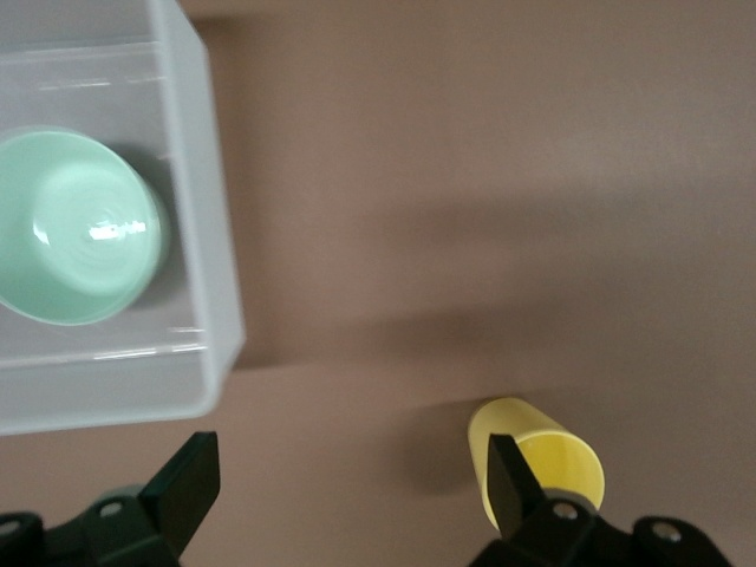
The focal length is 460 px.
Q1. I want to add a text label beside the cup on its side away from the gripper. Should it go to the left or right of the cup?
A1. right

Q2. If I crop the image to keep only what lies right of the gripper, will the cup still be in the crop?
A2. yes

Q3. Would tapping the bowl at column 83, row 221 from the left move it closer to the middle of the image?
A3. yes

